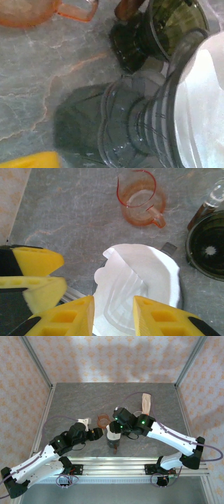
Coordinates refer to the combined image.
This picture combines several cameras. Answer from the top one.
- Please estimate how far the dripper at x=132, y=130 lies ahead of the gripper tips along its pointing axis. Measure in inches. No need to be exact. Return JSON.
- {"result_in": 4}
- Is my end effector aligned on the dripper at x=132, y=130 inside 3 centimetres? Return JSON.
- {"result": false}
